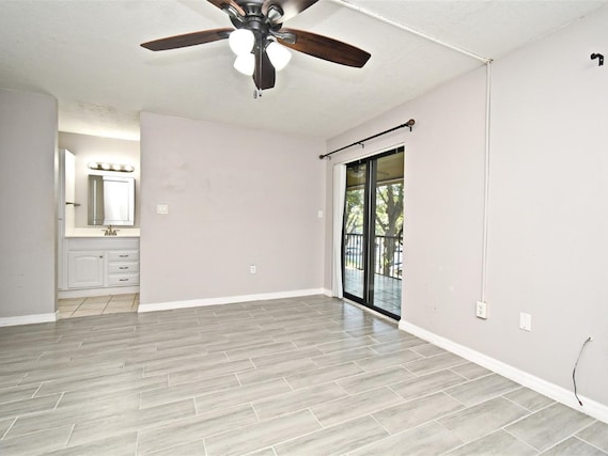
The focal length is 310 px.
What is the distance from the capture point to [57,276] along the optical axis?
12.0 feet

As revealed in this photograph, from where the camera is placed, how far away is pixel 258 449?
1.55 metres

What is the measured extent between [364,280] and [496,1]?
319 cm

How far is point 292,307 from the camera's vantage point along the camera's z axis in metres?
4.17

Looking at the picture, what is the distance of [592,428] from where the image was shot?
5.52 feet

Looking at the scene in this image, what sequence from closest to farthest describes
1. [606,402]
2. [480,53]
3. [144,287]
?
[606,402] < [480,53] < [144,287]

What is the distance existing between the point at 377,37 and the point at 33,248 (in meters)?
4.07

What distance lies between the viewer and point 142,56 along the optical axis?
2528 mm

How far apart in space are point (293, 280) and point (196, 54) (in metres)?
3.25

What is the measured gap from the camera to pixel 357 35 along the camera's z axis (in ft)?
7.10

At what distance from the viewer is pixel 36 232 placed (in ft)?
11.5

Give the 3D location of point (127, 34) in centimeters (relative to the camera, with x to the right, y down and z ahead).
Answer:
(-126, -139, 224)

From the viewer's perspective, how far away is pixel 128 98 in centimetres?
344

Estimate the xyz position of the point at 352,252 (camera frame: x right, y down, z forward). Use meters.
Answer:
(0.73, 0.37, 4.58)

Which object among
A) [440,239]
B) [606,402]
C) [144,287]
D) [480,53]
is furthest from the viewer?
[144,287]

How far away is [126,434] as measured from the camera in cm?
168

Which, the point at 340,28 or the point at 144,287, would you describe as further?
the point at 144,287

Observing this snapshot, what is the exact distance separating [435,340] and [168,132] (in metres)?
3.97

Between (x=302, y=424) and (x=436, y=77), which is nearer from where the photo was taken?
(x=302, y=424)

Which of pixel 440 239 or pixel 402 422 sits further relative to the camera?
pixel 440 239

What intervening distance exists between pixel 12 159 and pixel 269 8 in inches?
140

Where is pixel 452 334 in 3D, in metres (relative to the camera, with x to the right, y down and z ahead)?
(1.36, 0.97, 2.74)

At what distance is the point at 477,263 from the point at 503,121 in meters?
1.15
